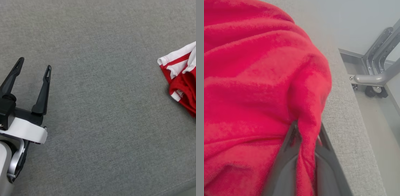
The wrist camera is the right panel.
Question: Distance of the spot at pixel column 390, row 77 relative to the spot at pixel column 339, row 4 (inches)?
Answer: About 13.4 in, straight-line.

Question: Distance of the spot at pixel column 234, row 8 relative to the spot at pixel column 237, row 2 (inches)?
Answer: About 0.2 in, straight-line.

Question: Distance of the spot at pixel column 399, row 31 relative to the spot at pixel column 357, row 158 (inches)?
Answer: About 29.4 in, straight-line.

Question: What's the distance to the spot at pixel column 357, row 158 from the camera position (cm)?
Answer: I'd estimate 15.6 cm.

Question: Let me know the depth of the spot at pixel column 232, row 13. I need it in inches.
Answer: Its depth is about 5.0 in.

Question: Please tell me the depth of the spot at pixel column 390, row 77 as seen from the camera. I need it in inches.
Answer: About 27.8 in.

